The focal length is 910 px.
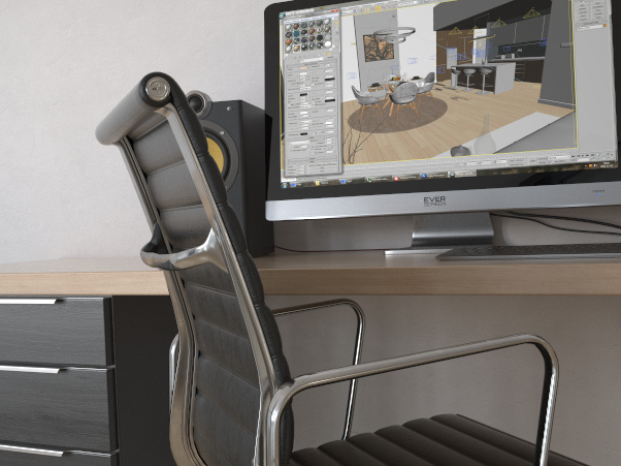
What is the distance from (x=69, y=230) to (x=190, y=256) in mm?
1443

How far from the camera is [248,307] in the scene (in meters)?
0.99

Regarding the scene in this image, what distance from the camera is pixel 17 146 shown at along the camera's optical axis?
97.0 inches

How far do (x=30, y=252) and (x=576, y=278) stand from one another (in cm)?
164

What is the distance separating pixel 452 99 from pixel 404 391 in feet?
2.10

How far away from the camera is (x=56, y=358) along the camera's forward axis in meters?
1.66

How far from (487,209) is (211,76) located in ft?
2.59

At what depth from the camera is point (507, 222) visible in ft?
6.22

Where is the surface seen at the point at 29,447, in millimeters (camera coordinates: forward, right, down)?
(1680, -525, 401)

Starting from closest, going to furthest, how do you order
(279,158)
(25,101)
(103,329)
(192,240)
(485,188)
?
(192,240) < (103,329) < (485,188) < (279,158) < (25,101)

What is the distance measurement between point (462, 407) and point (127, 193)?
0.98 m

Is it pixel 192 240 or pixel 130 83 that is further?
pixel 130 83

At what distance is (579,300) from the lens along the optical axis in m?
1.84

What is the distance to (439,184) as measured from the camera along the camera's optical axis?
1777 mm

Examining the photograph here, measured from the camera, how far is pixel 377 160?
71.8 inches

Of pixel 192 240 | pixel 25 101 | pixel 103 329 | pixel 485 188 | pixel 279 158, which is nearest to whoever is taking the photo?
pixel 192 240

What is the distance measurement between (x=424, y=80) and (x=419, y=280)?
58 centimetres

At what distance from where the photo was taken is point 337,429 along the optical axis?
2076 millimetres

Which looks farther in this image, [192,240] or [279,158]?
[279,158]

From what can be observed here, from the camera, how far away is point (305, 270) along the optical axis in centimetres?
143

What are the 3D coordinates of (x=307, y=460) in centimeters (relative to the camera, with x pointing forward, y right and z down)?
(146, 0, 36)

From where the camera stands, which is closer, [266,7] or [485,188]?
[485,188]

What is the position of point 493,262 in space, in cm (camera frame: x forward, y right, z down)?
(136, 27, 4)
